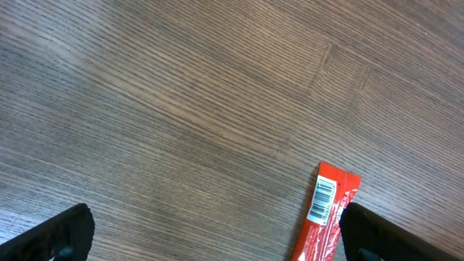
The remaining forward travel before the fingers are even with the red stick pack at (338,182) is 3.0 inches.
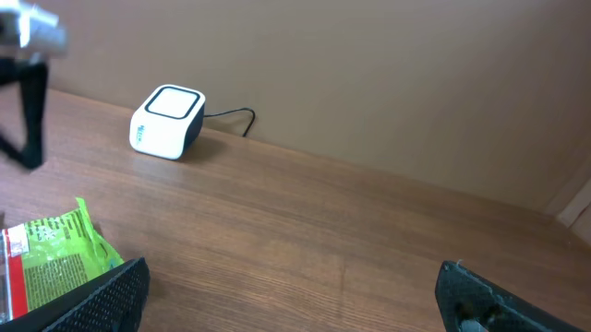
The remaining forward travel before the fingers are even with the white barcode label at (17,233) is 5.9 inches.
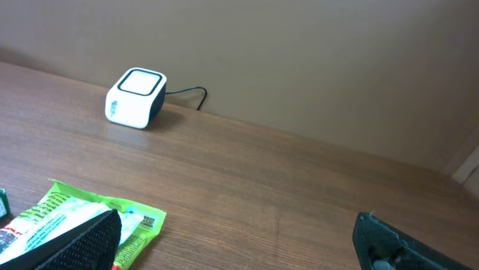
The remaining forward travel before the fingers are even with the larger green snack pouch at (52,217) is 4.2 inches.
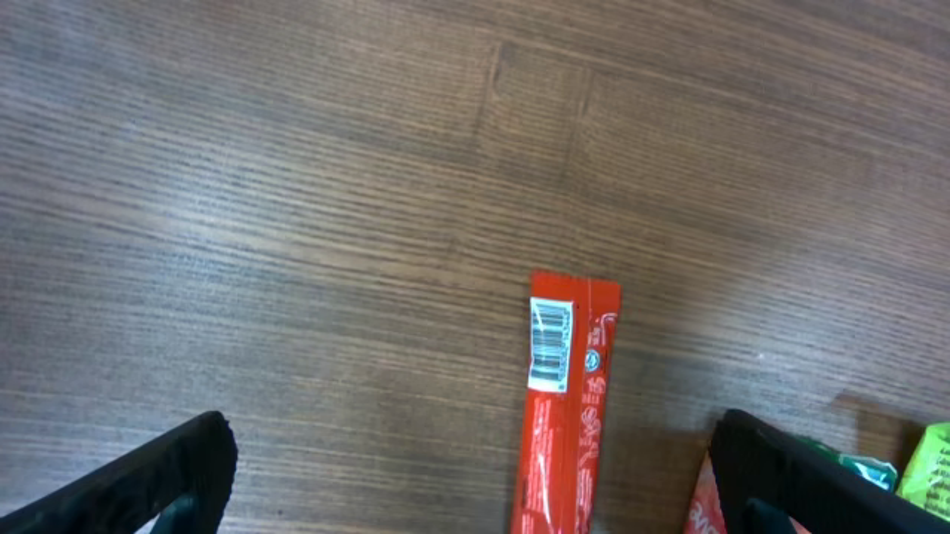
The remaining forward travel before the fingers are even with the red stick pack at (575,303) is 3.3 inches.
